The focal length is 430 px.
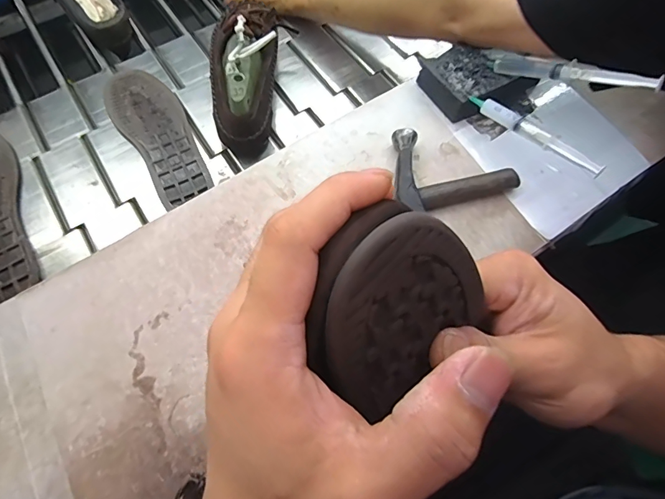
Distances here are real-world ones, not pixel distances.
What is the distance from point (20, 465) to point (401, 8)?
23.45 inches

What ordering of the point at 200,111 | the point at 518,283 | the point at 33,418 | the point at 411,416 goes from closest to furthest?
the point at 411,416 < the point at 518,283 < the point at 33,418 < the point at 200,111

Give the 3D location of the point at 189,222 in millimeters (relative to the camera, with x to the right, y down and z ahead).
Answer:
(-149, -28, 433)

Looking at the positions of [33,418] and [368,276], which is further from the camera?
[33,418]

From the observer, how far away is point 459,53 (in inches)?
19.76

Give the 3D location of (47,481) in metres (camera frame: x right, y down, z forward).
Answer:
(-0.226, 0.183, 0.336)

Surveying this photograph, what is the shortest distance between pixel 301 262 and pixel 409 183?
1.053ft

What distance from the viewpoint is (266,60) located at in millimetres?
526

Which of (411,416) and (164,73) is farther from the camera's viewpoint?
(164,73)

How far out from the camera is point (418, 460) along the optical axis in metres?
0.123

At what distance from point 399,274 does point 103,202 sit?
462 mm

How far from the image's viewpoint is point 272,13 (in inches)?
22.83

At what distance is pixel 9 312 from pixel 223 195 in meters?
0.226

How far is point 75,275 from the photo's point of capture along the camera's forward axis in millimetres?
404

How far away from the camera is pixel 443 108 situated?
501 mm

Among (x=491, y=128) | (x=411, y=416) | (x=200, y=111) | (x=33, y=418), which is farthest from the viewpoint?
(x=200, y=111)

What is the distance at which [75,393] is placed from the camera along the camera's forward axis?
361mm

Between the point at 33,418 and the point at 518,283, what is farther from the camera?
the point at 33,418

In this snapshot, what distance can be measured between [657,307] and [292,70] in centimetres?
73.1

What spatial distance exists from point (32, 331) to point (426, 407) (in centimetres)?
39.2

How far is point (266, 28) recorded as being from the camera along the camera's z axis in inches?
21.26

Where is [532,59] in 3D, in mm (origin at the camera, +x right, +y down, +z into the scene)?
(221, -212, 474)

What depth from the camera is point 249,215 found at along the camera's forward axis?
438 mm
